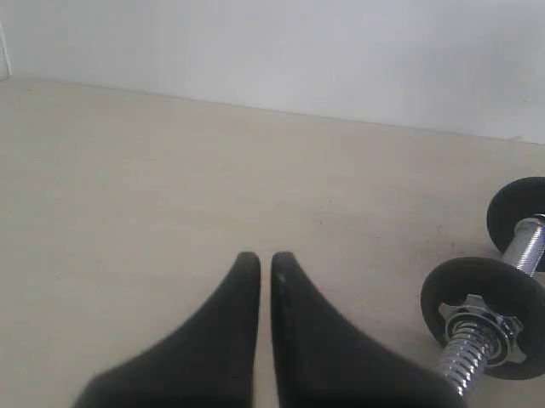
please estimate depth for the point at [526, 276]
(Unit: cm) Answer: 26.8 cm
Distance of the point at [261, 25] from the lens, in cm? Answer: 59.9 cm
Does the point at [368, 274] or the point at [513, 331] sit farther from the camera? Answer: The point at [368, 274]
